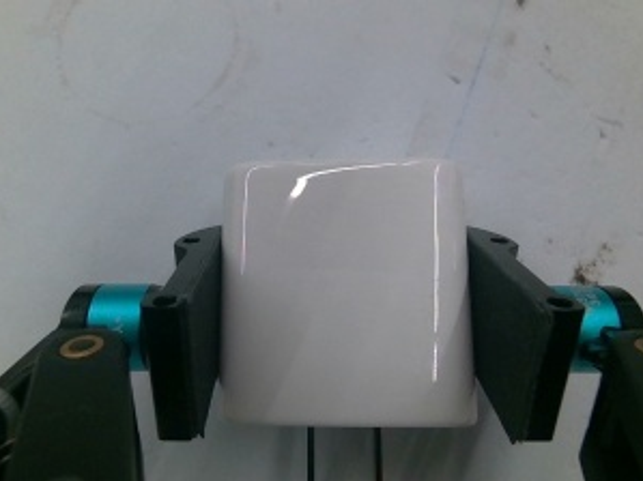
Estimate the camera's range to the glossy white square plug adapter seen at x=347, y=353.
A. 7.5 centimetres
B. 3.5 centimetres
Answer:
A. 7.5 centimetres
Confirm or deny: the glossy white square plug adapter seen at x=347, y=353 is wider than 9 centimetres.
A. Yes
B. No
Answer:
B. No
